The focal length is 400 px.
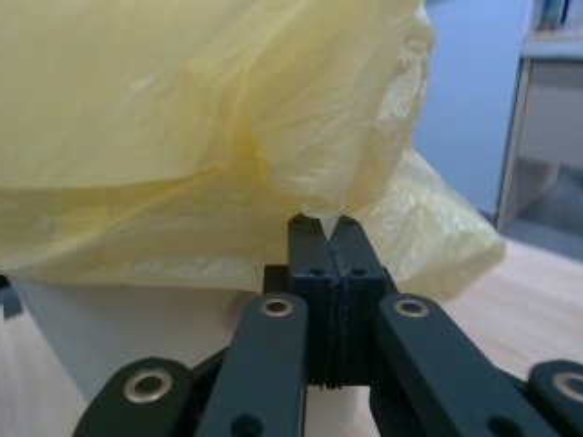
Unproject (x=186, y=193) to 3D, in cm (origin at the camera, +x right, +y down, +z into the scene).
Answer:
(-3.1, -0.7, 11.8)

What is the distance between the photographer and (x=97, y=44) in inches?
5.50

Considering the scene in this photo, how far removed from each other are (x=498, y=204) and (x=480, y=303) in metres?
1.319

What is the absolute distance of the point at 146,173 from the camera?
0.125 m

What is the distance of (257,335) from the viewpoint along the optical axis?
0.207ft

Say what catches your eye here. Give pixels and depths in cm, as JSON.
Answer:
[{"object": "bin", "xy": [128, 335], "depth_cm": 16.5}, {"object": "bag", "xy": [175, 110], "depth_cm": 12.9}]

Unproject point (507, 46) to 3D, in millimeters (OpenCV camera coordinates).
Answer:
(727, -580, 1332)

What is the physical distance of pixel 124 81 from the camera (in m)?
0.137

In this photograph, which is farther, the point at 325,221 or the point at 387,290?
the point at 325,221

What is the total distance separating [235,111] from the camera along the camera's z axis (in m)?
0.117

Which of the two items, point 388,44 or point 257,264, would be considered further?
point 257,264

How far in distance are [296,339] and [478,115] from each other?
1.649 meters

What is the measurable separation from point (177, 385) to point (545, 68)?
62.31 inches

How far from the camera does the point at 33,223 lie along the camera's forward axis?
134mm

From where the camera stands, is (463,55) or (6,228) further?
(463,55)

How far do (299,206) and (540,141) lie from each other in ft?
5.138

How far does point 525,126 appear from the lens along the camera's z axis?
141.5cm

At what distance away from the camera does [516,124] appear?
1.430 metres
